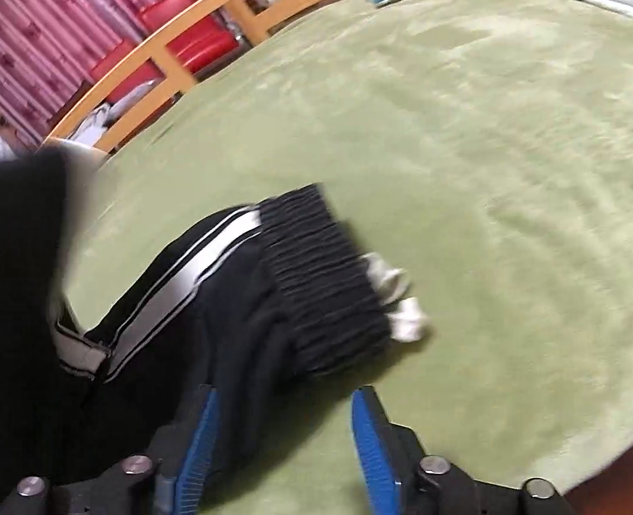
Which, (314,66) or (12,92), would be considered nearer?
(314,66)

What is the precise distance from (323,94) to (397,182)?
0.953 ft

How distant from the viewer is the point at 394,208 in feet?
0.943

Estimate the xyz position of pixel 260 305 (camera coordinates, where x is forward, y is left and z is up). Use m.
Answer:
(0.206, 0.032, -0.027)

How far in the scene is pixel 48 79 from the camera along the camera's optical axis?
1.760 metres

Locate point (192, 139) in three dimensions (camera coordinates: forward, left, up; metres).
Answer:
(0.723, 0.257, 0.258)

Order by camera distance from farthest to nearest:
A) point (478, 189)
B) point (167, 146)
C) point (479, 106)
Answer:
1. point (167, 146)
2. point (479, 106)
3. point (478, 189)

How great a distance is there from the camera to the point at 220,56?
1.662 meters

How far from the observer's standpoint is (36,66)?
166.8cm

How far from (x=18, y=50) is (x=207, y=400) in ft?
9.255

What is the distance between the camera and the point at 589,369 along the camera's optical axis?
5.65 inches

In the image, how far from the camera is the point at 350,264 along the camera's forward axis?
0.706ft

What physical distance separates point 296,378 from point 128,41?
2.451 m

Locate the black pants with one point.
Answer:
[231,313]

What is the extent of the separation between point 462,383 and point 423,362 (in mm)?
27

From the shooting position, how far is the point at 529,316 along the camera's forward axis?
7.04 inches

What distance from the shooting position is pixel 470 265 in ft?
0.722

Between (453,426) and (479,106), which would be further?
(479,106)
